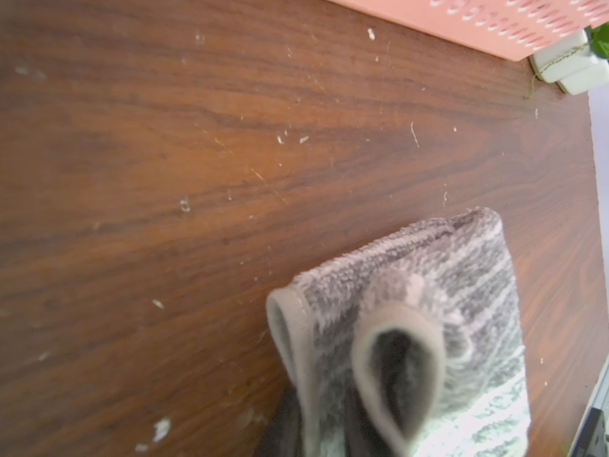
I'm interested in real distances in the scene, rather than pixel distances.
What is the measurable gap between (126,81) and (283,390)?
104 mm

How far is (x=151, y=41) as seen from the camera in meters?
0.08

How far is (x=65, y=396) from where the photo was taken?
64 millimetres

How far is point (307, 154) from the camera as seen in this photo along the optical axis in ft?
0.34

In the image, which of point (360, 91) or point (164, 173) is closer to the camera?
point (164, 173)

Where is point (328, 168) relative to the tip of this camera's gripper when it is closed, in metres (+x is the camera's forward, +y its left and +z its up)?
(0.016, -0.005, 0.077)

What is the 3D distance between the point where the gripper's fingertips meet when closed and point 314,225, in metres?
0.06

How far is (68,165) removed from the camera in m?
0.07

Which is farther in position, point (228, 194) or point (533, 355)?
point (533, 355)

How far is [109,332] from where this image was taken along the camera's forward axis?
6.9 cm

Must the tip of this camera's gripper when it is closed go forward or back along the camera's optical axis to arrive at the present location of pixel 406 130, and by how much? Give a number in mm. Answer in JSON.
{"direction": "forward", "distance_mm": 44}

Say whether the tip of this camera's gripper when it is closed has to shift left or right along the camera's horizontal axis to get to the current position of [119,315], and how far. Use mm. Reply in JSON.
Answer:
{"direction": "left", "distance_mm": 55}

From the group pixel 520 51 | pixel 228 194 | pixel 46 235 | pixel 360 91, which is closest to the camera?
pixel 46 235

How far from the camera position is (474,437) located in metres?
0.11

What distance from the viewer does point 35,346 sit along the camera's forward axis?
2.46 inches

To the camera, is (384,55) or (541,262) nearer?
(384,55)

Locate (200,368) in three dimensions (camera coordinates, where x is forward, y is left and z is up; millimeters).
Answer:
(79, 32, -40)

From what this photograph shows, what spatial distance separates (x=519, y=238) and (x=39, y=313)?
0.918ft

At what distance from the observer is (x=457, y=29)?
0.472 ft

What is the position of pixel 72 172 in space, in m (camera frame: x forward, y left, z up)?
(0.069, 0.058, 0.013)

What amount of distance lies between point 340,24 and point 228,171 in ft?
0.28

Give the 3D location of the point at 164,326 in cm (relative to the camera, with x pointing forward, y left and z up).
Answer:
(7.5, 4.0, -2.6)

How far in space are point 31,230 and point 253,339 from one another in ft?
0.21

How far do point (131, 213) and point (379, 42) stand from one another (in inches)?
5.25

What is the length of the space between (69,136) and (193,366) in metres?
0.07

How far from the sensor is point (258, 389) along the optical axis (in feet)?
0.28

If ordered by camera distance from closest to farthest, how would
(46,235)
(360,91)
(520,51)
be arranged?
1. (46,235)
2. (360,91)
3. (520,51)
